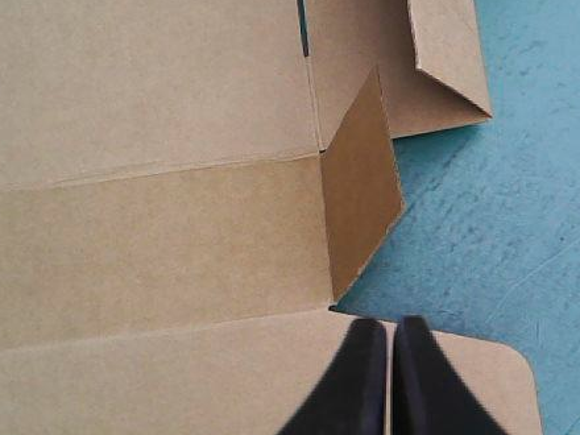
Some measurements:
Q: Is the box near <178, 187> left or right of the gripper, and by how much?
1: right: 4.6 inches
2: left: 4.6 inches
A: 2
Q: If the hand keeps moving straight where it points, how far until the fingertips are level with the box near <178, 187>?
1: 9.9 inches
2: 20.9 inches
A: 1
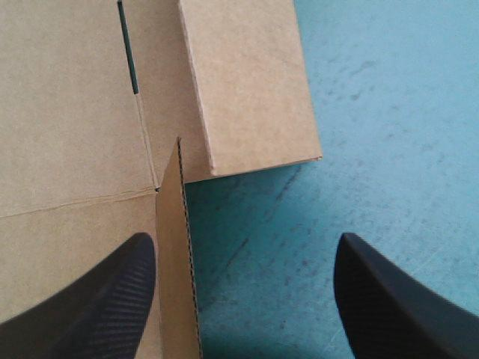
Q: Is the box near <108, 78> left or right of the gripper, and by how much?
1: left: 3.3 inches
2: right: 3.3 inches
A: 1
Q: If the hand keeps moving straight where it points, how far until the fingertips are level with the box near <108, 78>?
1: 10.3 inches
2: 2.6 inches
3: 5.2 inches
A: 3
